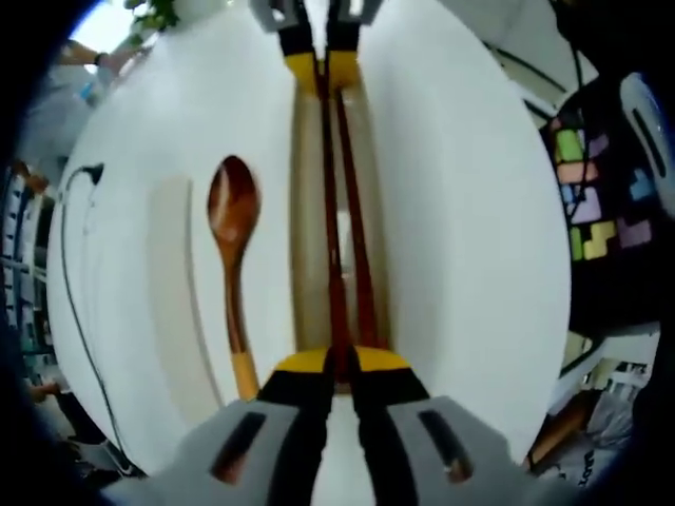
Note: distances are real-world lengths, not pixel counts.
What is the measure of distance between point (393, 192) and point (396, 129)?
54mm

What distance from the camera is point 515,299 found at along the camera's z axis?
0.123 m

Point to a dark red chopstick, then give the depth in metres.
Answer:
(330, 211), 0.127 metres

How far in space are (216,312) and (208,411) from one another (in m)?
0.092

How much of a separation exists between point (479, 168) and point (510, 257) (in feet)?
0.234

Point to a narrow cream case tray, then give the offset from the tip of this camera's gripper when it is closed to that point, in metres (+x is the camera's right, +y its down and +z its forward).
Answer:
(306, 232), offset (-0.020, -0.062, 0.008)

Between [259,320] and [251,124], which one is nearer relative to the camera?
[259,320]

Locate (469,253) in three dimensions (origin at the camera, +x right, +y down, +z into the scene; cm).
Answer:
(8.3, 0.2, 12.9)

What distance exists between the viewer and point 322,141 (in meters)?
0.140

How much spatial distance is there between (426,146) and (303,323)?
5.79 inches

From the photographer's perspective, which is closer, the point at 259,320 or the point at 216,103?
the point at 259,320

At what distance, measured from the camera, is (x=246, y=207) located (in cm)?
12.9

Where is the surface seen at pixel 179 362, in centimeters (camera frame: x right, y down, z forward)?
(-13.2, 8.9, 12.4)

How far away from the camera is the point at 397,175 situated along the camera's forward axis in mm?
138

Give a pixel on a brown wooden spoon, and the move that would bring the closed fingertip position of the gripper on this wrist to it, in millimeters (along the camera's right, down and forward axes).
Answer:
(232,211), offset (-67, -76, 1)

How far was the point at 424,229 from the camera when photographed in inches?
5.20

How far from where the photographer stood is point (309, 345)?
12.2 centimetres

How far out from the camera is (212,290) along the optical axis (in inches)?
5.16

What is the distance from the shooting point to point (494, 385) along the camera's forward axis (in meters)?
0.114
